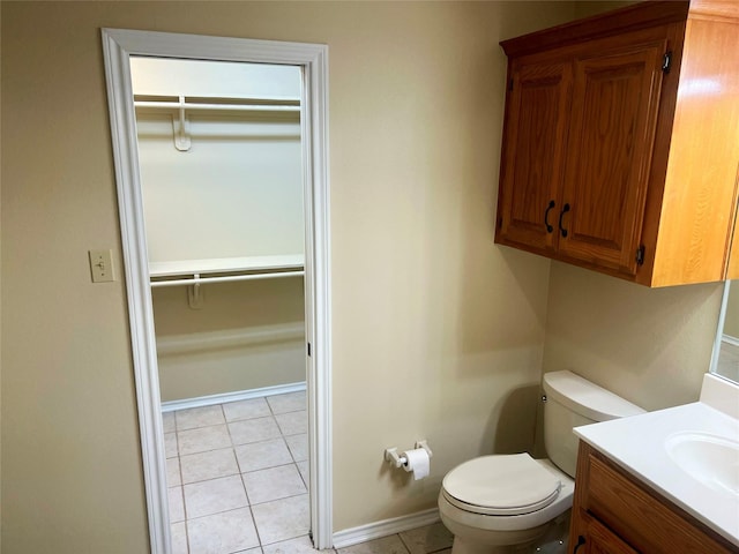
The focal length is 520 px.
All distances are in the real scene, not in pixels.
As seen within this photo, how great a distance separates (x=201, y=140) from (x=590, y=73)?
2.19m

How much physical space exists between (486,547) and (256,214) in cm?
225

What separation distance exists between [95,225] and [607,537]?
1.81 metres

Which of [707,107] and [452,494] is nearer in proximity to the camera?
[707,107]

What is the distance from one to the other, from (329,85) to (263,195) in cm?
154

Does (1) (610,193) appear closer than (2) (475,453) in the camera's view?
Yes

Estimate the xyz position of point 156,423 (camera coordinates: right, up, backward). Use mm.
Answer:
(-779, -534, -1896)

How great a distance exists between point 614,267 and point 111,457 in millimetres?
1847

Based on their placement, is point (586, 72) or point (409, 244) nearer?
point (586, 72)

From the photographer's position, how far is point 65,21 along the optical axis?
1512mm

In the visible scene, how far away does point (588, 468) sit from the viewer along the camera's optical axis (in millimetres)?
1517

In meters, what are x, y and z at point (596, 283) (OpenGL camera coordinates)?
(0.92, -0.03, -2.10)

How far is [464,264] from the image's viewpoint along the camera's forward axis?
7.20ft

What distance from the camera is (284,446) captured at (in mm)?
3037

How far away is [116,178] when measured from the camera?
64.9 inches

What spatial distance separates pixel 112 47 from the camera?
5.12ft

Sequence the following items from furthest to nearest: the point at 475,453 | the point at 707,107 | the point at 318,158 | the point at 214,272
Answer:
the point at 214,272 > the point at 475,453 > the point at 318,158 > the point at 707,107

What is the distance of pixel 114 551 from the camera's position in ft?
6.40

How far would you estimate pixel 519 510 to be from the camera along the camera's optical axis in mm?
1801

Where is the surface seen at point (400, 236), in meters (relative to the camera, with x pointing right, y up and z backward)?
(0.12, 0.16, -2.05)

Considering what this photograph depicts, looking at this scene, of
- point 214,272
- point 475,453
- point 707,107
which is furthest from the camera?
point 214,272

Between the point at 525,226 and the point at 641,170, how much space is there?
1.79 feet

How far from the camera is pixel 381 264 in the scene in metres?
2.05
